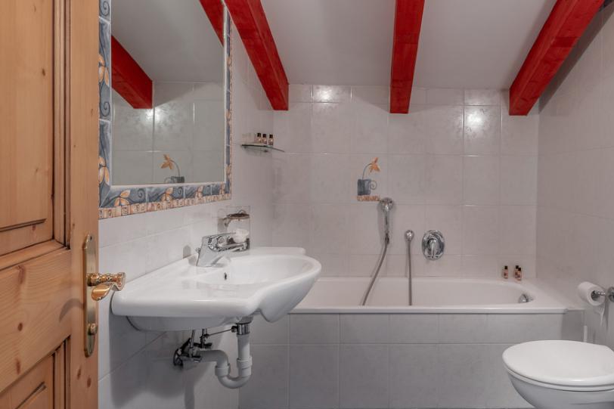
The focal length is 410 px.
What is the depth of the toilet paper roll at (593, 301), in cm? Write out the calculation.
Edge pixels: (577, 286), (603, 321)
Physical span ≈ 21.8 cm
Span in the image = √((603 − 577)² + (321 − 286)²) = 44 px
Depth = focal length × physical span / span in the image = 410 × 21.8 / 44 = 203.1 cm
